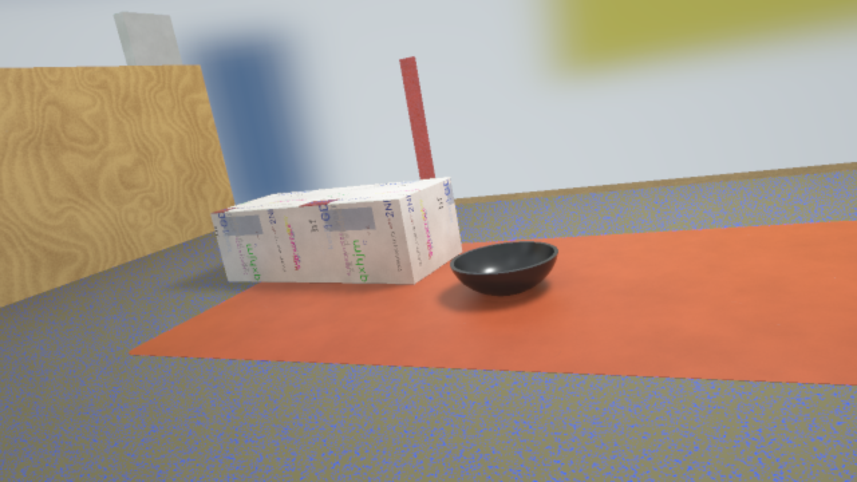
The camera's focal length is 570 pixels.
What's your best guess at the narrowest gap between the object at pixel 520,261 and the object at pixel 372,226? 0.046 m
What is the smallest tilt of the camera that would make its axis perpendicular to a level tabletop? 77 deg
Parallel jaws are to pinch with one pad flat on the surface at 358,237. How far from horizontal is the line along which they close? 0 deg
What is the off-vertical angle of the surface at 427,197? 0 deg
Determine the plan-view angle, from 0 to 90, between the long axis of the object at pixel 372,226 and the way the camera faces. 58 deg
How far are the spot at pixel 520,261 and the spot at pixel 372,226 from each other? 0.128 m
